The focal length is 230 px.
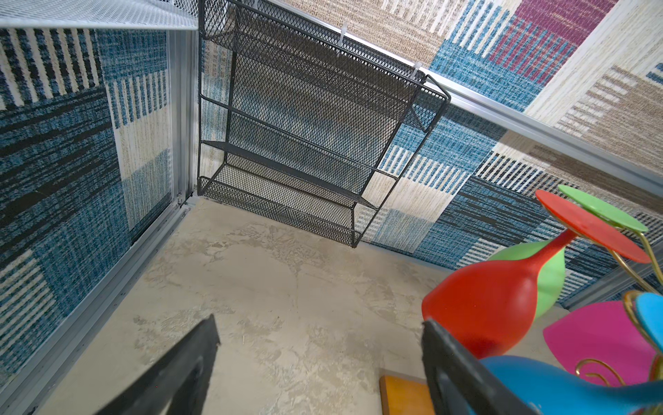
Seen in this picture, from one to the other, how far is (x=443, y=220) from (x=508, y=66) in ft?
1.111

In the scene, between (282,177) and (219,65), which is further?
(282,177)

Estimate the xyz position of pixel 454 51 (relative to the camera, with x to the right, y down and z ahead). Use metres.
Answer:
(0.239, -0.244, 0.406)

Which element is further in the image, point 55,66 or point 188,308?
point 188,308

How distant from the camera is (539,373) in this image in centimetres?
16.9

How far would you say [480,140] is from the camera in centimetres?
49.5

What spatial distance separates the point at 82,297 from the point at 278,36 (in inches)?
19.86

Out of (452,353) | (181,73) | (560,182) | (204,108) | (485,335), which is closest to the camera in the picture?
(452,353)

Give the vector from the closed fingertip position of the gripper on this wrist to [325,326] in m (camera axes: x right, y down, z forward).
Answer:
(0.014, 0.160, 0.324)

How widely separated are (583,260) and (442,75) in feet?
2.243

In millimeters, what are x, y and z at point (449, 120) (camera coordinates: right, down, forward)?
(269, -154, 475)

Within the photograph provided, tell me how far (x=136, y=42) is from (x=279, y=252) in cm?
40.3

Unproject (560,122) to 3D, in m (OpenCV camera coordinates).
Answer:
(0.483, -0.145, 0.461)

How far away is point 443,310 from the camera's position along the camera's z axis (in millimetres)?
252

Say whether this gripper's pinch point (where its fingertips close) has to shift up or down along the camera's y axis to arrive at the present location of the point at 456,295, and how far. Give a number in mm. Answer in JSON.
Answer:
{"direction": "down", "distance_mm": 42}

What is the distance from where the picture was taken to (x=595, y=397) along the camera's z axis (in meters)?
0.148

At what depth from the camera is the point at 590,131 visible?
0.467m

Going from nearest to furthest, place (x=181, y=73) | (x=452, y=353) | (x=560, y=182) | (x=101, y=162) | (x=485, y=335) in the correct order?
(x=452, y=353)
(x=485, y=335)
(x=101, y=162)
(x=181, y=73)
(x=560, y=182)

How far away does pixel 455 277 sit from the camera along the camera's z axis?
256 millimetres

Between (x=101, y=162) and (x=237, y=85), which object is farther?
(x=237, y=85)

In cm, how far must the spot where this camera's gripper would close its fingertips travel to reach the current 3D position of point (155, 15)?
32.9

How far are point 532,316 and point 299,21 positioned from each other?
1.497ft

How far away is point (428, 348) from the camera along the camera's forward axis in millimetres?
89

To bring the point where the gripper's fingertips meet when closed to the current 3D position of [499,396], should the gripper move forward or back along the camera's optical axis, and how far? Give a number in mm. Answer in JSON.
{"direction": "back", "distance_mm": 37}

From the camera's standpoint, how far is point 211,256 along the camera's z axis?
446 millimetres

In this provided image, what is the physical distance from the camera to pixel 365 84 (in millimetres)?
376

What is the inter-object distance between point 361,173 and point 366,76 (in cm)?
19.0
